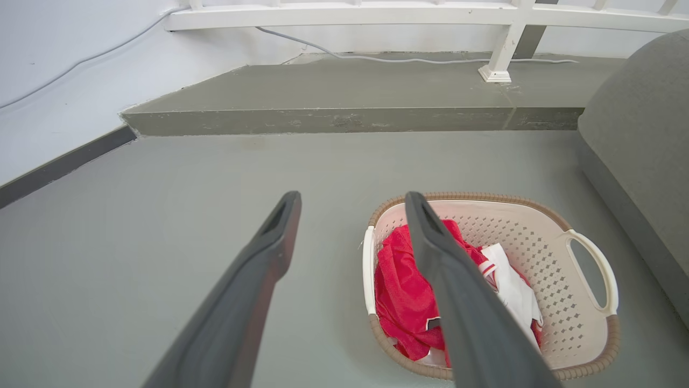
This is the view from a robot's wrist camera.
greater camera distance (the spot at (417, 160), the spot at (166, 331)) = the spot at (417, 160)
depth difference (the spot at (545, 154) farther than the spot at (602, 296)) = 23.0 cm
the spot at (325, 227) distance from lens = 52.8 cm
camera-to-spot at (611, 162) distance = 46.4 cm
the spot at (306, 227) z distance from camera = 53.0 cm
